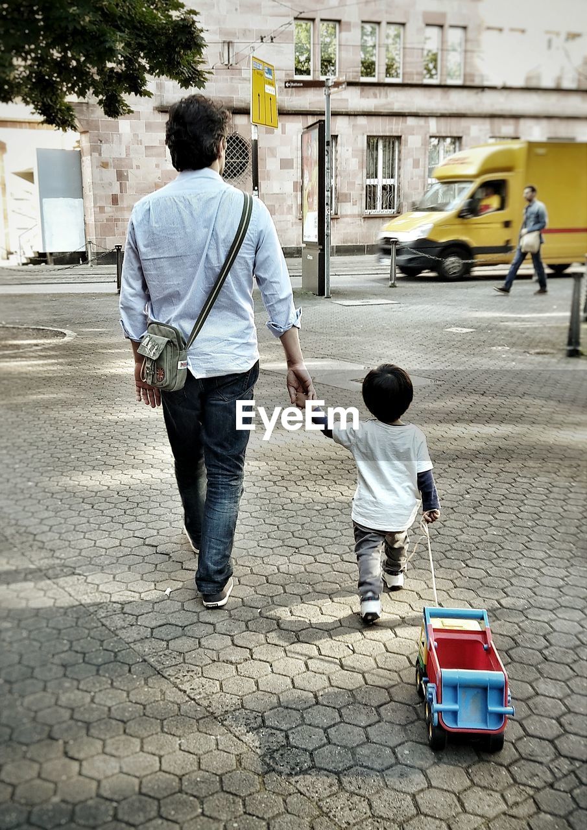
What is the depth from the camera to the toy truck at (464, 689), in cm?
177.8
